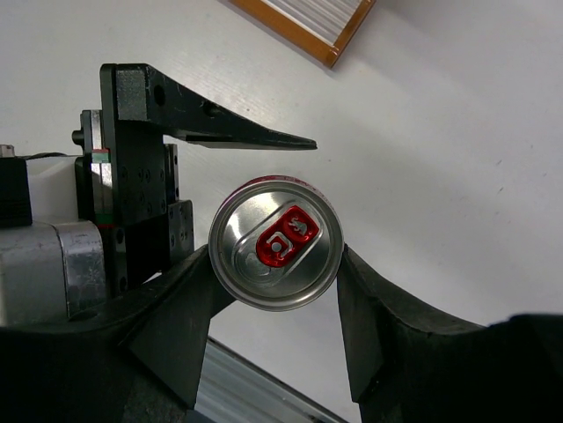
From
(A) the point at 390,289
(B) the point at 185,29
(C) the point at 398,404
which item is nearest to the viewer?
(C) the point at 398,404

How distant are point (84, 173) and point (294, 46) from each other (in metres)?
0.380

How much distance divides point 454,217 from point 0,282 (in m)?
0.469

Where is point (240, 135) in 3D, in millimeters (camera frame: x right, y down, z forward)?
(-24, -37, 174)

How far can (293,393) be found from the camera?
46.8 centimetres

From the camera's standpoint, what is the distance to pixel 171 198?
0.660 feet

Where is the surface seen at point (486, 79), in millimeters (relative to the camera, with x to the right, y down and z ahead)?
(256, -167, 442)

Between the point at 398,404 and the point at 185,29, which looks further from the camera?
the point at 185,29

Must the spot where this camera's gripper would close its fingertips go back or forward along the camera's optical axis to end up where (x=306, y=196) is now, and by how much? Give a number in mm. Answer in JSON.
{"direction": "back", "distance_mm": 22}

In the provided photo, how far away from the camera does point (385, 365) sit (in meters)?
0.070

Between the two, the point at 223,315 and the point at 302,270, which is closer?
the point at 302,270

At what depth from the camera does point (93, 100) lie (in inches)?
17.63

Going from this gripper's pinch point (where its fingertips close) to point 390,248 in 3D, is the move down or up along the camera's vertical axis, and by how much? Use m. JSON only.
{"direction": "down", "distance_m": 0.033}

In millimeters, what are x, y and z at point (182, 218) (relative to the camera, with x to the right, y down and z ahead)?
(-63, 6, 205)

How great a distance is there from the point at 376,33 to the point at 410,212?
234 mm

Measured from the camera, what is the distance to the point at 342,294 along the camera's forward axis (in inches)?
5.06

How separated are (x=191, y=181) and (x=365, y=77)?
0.263 meters

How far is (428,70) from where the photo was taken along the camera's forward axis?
44.2 cm

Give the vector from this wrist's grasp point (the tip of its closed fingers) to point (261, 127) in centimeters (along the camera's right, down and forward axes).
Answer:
(-0.9, -6.2, 3.6)

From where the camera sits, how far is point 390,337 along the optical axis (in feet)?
0.220

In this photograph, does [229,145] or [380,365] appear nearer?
[380,365]

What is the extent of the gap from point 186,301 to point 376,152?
388 millimetres

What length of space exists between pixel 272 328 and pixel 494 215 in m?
0.331

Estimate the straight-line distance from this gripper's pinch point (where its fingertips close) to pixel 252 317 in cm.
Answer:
34.1

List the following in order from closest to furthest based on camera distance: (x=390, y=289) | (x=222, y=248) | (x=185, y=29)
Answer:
(x=390, y=289) → (x=222, y=248) → (x=185, y=29)

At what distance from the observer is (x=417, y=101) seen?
44.4 centimetres

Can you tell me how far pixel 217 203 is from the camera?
0.454 m
